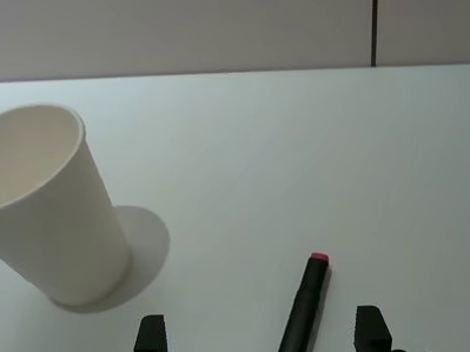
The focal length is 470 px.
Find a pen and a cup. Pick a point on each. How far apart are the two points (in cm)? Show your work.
Pen: at (296, 336), depth ≈ 26.6 cm
Cup: at (33, 200), depth ≈ 23.4 cm
Difference across the image ≈ 15.7 cm
Depth difference = 26.6 - 23.4 = 3.2 cm
Total distance = √(difference across the image² + depth difference²) = √(15.7² + 3.2²) = 16.0 cm
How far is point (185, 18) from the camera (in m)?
0.437
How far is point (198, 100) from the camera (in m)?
0.458
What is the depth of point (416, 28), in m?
0.408
